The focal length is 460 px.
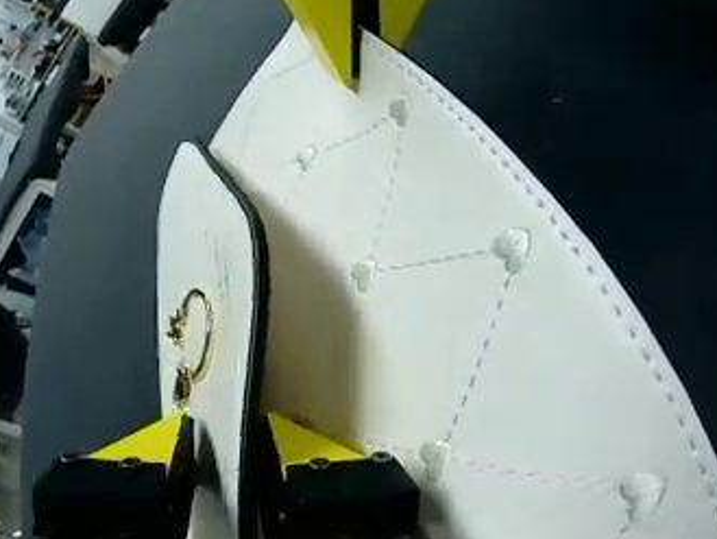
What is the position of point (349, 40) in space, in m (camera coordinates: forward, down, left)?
(0.117, -0.062, -0.001)

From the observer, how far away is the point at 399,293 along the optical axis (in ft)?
0.34

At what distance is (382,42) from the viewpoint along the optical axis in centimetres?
11.3

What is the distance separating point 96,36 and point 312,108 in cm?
147.7

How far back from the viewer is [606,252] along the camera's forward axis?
0.13m

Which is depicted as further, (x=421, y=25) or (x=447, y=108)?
(x=421, y=25)

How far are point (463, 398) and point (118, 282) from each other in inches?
12.32

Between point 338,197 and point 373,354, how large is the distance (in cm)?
4.4

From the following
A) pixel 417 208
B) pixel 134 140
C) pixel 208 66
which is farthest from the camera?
pixel 134 140

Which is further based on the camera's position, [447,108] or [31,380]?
[31,380]

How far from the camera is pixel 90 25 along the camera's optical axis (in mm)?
1150

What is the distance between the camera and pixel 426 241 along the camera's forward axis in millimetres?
101

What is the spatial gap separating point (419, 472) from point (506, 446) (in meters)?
0.02

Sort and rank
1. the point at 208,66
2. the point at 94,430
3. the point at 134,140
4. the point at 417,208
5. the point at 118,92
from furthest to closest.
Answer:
the point at 118,92, the point at 134,140, the point at 208,66, the point at 94,430, the point at 417,208

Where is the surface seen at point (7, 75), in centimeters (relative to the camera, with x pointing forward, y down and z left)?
(410.4, -247.9, 416.4)

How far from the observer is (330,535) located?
0.235 ft

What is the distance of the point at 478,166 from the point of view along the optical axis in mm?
91

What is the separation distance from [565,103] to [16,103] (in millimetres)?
6123

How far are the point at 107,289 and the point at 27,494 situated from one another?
0.21m

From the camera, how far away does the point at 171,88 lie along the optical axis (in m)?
0.42

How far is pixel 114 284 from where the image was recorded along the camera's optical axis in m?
0.33

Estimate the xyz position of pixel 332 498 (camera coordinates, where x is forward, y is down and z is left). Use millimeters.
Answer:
(73, 39, 2)

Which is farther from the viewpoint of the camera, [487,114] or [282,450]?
[487,114]
